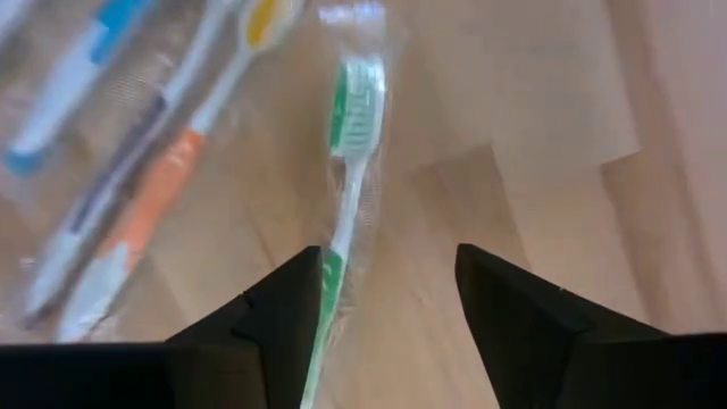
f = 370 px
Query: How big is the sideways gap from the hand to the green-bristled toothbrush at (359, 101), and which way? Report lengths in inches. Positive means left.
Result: 0.4
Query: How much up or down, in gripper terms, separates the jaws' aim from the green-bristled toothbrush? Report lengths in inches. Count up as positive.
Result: 1.7
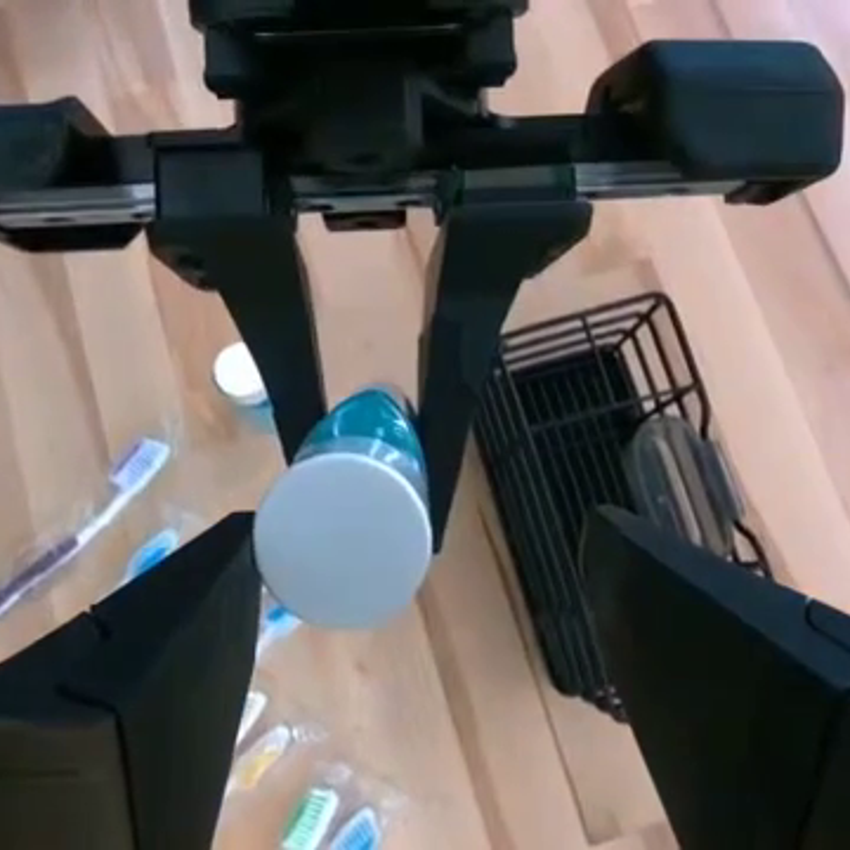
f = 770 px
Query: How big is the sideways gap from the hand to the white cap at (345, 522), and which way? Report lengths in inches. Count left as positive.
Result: 0.5
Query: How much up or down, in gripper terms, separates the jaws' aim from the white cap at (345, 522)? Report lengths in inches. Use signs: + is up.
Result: 0.5
